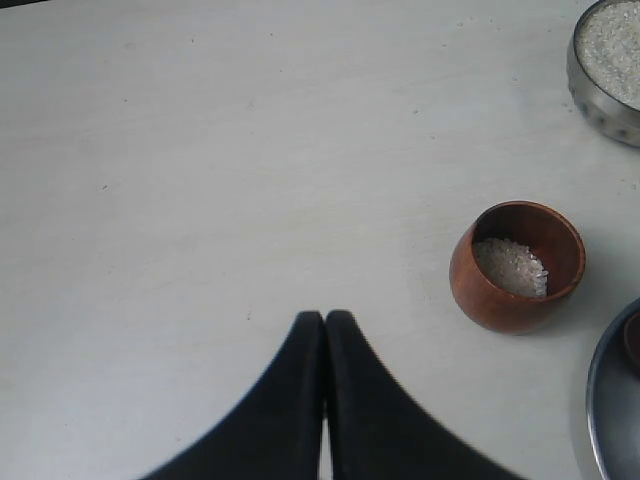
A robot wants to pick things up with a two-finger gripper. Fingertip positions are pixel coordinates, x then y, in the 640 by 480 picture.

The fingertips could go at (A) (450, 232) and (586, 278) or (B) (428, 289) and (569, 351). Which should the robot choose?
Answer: A

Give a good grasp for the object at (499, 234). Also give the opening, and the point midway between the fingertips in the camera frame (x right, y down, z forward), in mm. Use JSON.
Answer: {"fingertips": [[443, 257], [557, 329]], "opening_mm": 90, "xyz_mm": [131, 54, 360]}

